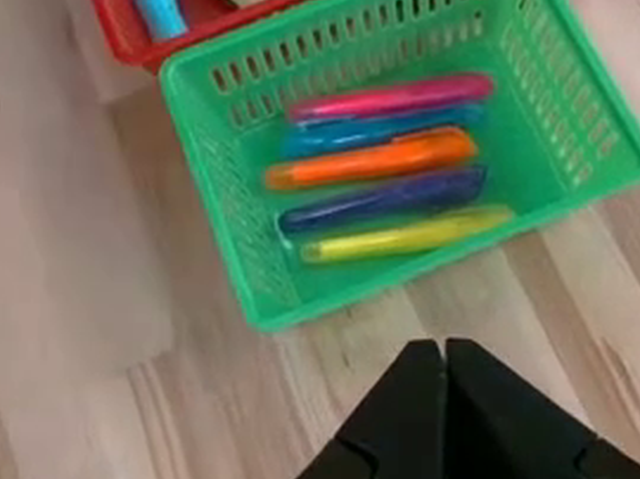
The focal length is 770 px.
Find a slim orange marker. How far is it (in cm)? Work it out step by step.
Position in the image: (432, 150)
Endpoints: (266, 183), (473, 141)
Span in the image = √((473 - 266)² + (183 - 141)²) = 211 px
Actual span ≈ 8.8 cm
Distance = focal length × actual span / span in the image = 770 × 8.8 / 211 = 32.1 cm
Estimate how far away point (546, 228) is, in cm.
32.1
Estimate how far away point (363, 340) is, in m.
0.310
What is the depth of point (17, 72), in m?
0.354
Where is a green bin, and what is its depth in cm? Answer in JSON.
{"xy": [468, 10], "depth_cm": 32.5}
